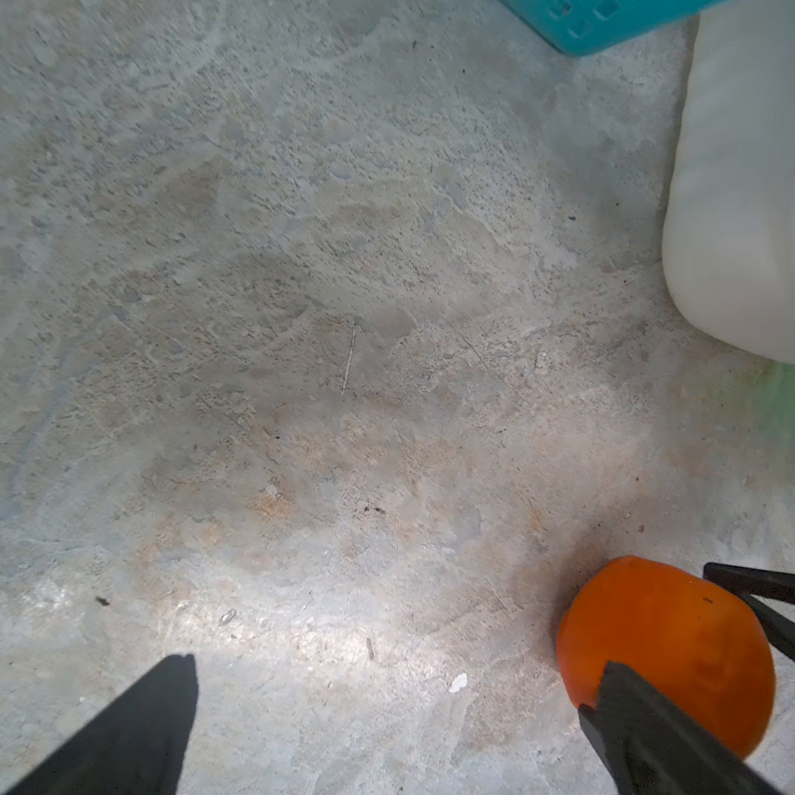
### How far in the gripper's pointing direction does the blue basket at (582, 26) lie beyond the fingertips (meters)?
0.136

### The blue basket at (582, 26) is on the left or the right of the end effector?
right

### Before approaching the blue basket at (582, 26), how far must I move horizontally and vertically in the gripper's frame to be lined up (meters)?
0.064 right, 0.133 up

